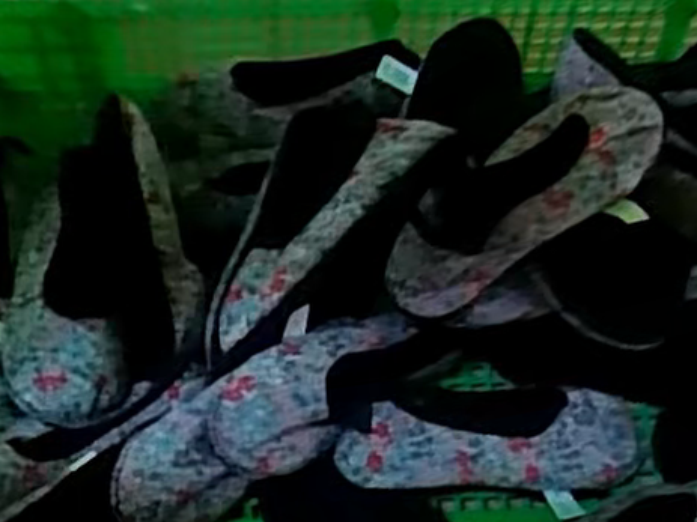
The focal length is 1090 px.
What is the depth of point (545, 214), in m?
0.716
